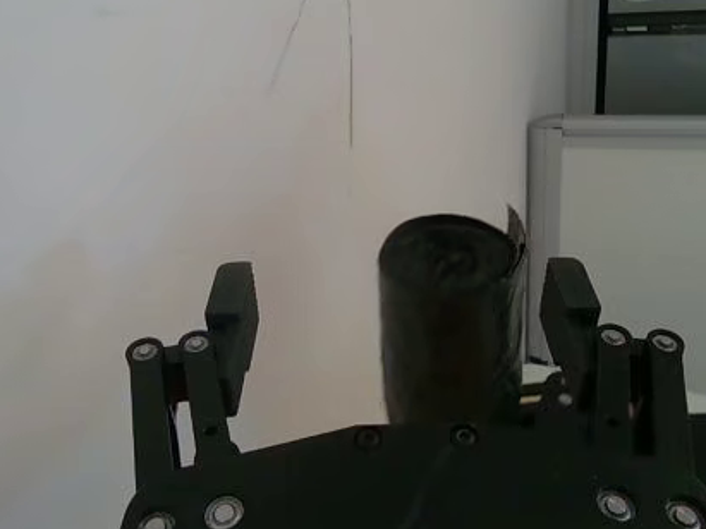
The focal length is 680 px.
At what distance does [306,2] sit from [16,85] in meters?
0.150

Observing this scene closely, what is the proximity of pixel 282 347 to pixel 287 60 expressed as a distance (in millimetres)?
133

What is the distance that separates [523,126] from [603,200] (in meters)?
0.119

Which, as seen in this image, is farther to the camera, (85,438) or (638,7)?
(638,7)

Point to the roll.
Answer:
[447, 323]

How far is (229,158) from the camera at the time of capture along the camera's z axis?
0.850ft

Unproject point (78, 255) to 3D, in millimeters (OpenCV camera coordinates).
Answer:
(-81, -3, 204)

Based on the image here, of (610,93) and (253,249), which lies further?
(610,93)

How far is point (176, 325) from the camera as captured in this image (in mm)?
249

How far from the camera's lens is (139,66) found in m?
0.208

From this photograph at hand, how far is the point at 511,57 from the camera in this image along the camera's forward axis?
643mm

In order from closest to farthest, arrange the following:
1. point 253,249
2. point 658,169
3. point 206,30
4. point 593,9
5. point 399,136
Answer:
point 206,30, point 253,249, point 399,136, point 658,169, point 593,9

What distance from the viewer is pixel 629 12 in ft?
3.248

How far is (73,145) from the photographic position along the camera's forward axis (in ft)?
0.630

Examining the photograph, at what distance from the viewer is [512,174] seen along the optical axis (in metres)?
0.716

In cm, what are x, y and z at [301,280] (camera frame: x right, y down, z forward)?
(-2.5, 0.7, 33.4)

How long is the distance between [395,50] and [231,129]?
0.163 m

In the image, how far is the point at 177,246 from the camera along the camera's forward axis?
0.244 m
